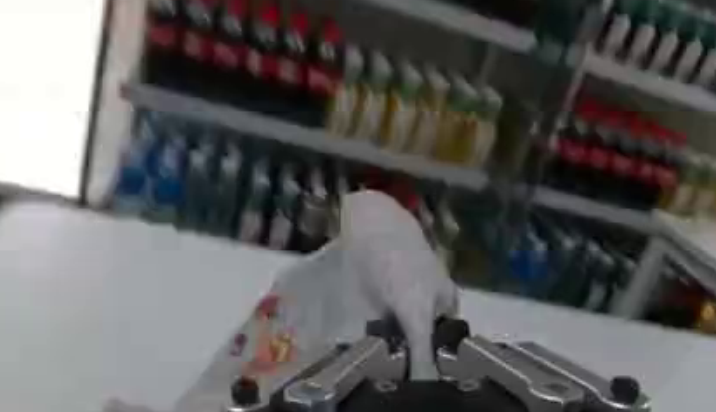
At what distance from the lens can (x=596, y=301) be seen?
1.616 metres

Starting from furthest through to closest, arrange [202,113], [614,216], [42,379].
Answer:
[614,216], [202,113], [42,379]

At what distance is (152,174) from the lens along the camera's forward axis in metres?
1.349

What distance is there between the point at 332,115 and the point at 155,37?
1.373 feet

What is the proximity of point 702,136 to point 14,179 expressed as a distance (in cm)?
229.4

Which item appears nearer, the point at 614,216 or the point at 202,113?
the point at 202,113

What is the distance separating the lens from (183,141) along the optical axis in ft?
4.712

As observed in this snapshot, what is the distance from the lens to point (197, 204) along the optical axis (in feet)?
4.517

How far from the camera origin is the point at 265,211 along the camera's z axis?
1.424 m

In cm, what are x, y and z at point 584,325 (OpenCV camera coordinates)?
(27.3, 14.4, 68.2)

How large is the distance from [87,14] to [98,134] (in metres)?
0.726

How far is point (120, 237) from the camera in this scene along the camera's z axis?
568 mm

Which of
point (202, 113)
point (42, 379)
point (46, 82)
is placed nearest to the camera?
point (42, 379)

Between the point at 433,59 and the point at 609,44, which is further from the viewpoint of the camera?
the point at 433,59

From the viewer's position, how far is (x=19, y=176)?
193.8 centimetres

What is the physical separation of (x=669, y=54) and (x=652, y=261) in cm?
53.2

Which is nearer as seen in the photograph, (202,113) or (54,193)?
(202,113)

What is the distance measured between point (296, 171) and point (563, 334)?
3.194 feet

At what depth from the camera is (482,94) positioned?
1398 millimetres

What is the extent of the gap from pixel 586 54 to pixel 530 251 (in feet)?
1.741

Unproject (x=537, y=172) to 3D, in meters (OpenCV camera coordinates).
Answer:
(0.426, -0.078, 1.335)

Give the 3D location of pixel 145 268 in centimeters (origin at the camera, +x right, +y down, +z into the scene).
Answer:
(-19.3, 5.7, 53.1)

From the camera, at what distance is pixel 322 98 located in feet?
4.409
